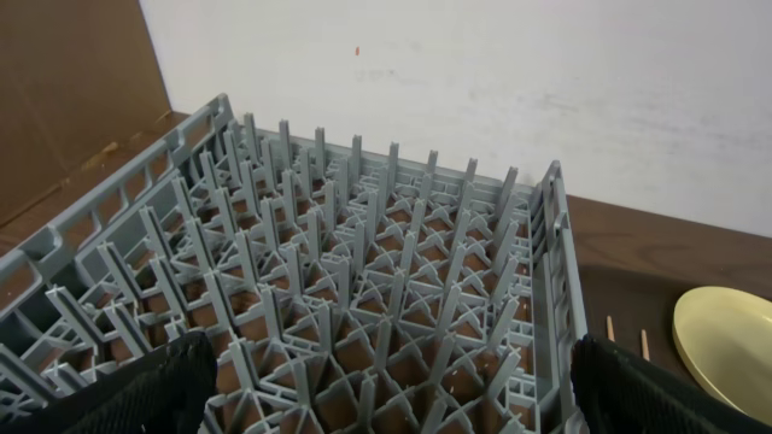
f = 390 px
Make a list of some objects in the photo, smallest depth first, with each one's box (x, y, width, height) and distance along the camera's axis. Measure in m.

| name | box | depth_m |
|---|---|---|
| gray plastic dish rack | [0, 95, 586, 338] | 0.440 |
| yellow plate | [673, 287, 99, 139] | 0.442 |

